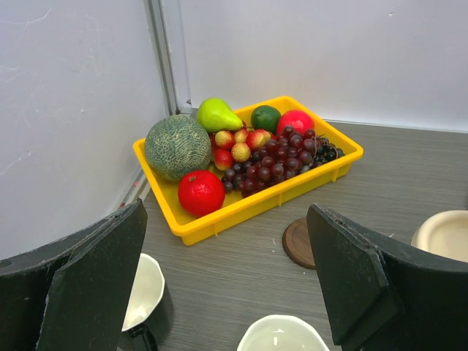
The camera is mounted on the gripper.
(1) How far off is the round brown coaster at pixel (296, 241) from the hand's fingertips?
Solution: 0.317 m
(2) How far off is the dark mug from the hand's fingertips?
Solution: 0.206 m
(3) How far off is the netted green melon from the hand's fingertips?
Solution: 0.341 m
